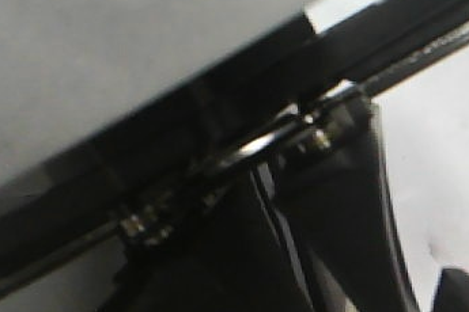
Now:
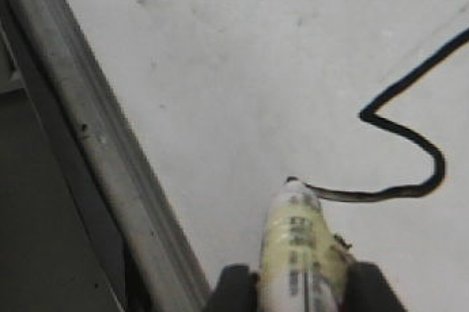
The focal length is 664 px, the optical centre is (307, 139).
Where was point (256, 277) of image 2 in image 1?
on the gripper
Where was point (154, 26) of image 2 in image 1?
hidden
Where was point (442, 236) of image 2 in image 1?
out of view
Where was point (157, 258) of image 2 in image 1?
out of view
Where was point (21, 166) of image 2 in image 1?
hidden
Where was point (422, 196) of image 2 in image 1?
out of view
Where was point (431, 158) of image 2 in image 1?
out of view
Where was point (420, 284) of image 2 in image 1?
out of view
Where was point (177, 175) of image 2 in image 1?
out of view
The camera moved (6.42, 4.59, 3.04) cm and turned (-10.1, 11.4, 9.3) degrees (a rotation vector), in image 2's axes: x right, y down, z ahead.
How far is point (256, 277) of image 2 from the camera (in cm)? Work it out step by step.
Match in image 1: it moves with the camera, so can't triangulate
Estimated depth ≈ 11.0 cm
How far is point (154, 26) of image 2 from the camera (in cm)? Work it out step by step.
Match in image 1: hidden, so can't triangulate
Estimated depth ≈ 25.0 cm
